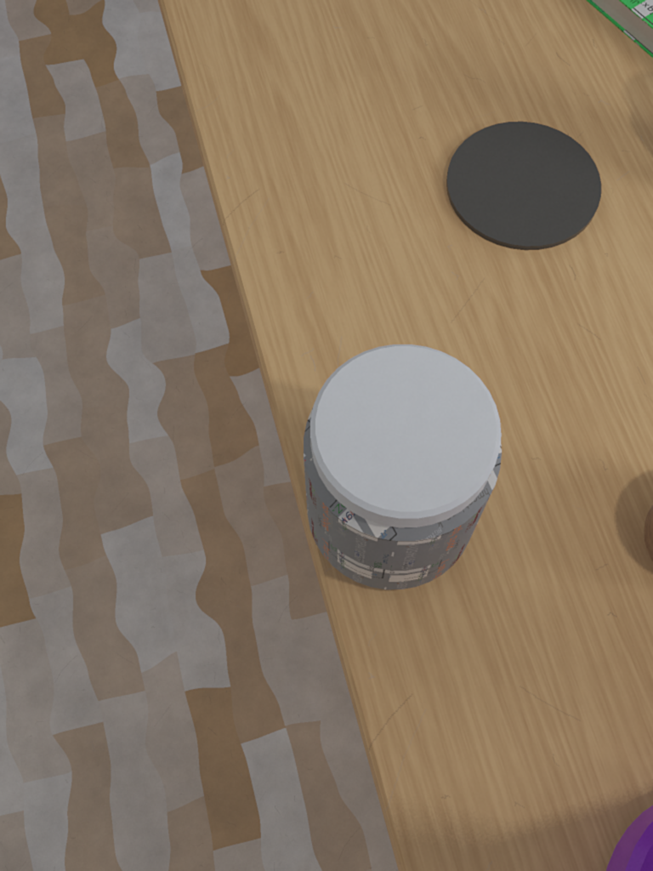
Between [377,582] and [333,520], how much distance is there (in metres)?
0.06

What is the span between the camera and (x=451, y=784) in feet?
1.34

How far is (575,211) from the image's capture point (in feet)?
1.71

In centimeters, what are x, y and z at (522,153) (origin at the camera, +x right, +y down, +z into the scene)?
(11.2, -16.2, 53.9)

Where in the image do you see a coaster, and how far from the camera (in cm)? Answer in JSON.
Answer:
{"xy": [524, 185], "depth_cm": 52.9}

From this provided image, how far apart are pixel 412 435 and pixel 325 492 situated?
1.64 inches

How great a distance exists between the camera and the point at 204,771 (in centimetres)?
103.9

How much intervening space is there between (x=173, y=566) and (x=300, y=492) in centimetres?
70.4

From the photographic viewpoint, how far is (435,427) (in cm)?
36.2

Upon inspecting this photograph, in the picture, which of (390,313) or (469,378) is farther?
(390,313)

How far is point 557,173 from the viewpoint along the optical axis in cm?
53.3

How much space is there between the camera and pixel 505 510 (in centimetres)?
45.7

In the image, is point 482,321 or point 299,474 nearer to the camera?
point 299,474

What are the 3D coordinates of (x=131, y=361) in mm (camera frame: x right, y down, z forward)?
(-259, -99, 1243)

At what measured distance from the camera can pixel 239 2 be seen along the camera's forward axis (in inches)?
23.29

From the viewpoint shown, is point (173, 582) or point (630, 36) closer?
point (630, 36)

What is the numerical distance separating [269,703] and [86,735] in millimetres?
208

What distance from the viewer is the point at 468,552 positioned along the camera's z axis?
0.45 m
